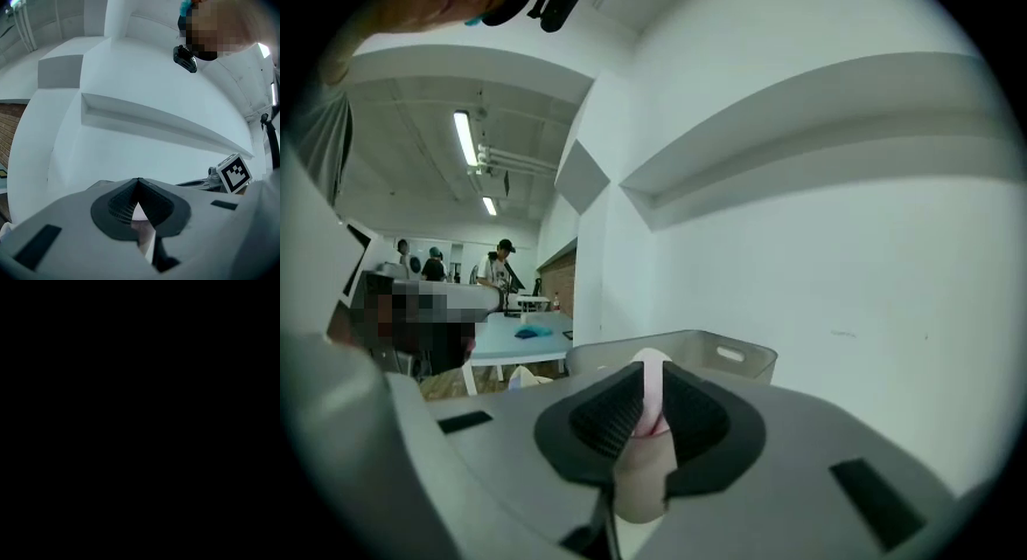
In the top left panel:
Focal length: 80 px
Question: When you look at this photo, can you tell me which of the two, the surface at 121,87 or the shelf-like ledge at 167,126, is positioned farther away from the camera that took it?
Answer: the shelf-like ledge at 167,126

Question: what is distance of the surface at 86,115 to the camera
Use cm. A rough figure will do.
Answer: ~52 cm

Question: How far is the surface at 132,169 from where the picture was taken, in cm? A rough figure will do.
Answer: ~53 cm

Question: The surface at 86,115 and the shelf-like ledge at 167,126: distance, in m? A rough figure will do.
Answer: ~0.65 m

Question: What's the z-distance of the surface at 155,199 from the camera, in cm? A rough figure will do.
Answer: ~7 cm

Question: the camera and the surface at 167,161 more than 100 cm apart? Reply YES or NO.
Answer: NO

